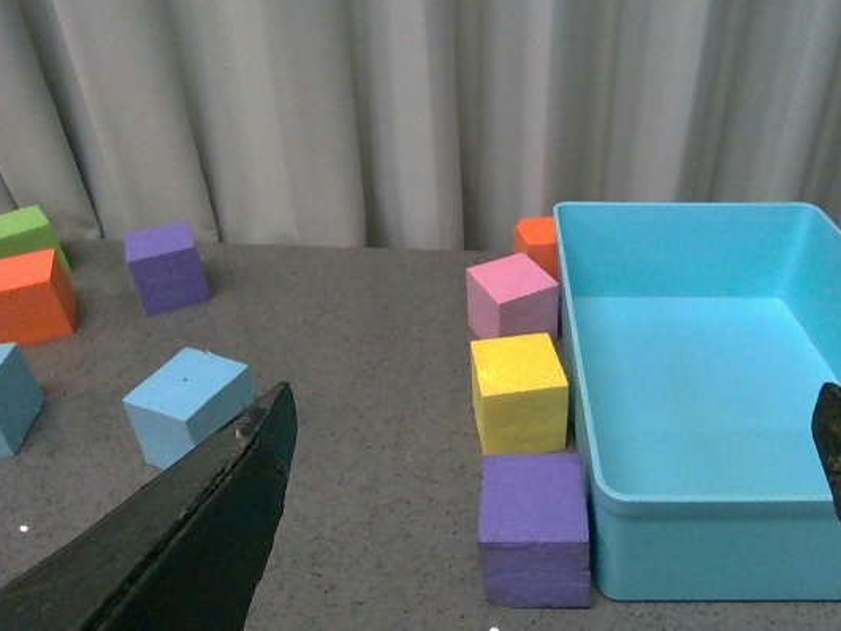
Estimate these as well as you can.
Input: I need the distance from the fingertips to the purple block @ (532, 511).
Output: 0.271 metres
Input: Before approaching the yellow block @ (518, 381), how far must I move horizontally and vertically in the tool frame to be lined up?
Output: right by 0.010 metres, down by 0.218 metres
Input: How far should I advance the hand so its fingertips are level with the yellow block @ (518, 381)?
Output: 0.254 metres
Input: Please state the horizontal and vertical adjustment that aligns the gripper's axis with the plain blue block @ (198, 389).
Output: left by 0.206 metres, down by 0.220 metres
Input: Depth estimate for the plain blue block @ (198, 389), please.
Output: 0.425 metres
